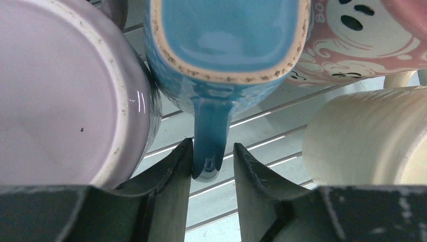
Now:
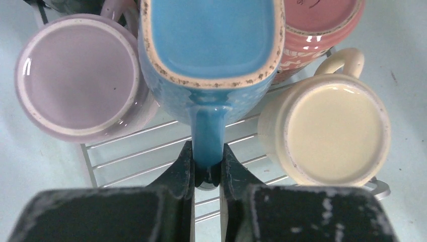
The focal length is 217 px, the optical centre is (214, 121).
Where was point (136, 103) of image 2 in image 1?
[126, 157]
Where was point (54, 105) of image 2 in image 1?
out of view
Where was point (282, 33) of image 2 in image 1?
moved
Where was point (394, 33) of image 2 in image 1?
out of view
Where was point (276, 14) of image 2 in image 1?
moved
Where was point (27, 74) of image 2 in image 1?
out of view
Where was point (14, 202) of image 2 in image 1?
out of view
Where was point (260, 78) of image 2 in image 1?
moved
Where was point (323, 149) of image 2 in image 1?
out of view
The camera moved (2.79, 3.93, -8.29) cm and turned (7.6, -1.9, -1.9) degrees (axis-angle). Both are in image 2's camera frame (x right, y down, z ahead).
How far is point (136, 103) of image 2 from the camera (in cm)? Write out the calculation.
Same point in image 1: (126, 157)
Lens distortion: small
With the camera's turn undone = (126, 157) rotated by (-7.6, 1.9, 1.9) degrees = (130, 184)
Shift in y = 184 - 103 = 81 px
Pixels from centre = 184 - 121 = 63 px
Depth = (focal length × move down - pixels from centre × move ahead) / shift = (217 × 3.93 - 63 × (-8.29)) / 81 = (852.81 - (-522.27)) / 81 = 1375.08 / 81 = 17.0 cm
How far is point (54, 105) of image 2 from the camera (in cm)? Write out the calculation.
Same point in image 1: out of view, so can't triangulate
Estimated depth ≈ 16.4 cm
